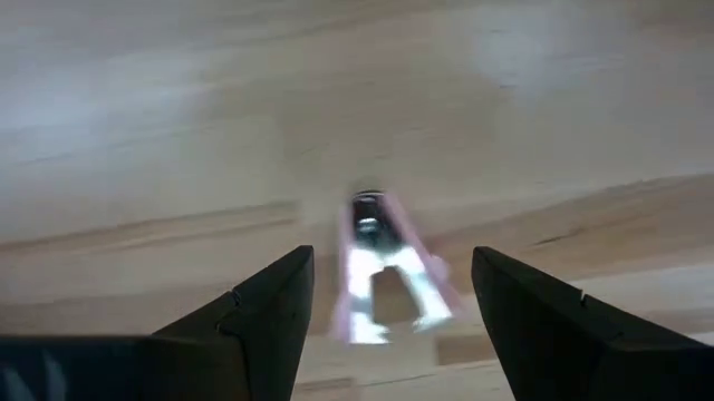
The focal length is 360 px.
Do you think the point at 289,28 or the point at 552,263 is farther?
the point at 552,263

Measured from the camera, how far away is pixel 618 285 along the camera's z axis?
16.1cm

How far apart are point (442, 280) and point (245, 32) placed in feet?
0.376

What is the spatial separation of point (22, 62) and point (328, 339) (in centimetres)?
14.6

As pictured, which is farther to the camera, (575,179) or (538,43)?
(575,179)

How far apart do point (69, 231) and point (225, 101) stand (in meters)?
0.079

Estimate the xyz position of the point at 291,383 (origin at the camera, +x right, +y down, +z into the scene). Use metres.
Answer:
(-0.016, 0.043, 0.087)

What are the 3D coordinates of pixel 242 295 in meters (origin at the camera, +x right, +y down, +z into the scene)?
(-0.024, 0.018, 0.073)

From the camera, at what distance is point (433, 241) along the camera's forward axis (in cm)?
14.3

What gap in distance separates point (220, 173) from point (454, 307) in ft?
0.364

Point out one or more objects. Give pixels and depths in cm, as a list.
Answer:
- remover [379,267]: 14.2 cm

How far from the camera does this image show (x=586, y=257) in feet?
0.500

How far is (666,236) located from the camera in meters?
0.150

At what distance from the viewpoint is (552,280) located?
0.261 feet

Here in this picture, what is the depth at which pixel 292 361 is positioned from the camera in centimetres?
8.6

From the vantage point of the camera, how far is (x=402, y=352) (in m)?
0.172

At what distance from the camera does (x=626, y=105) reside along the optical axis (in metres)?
0.122

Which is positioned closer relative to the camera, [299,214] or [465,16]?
[465,16]
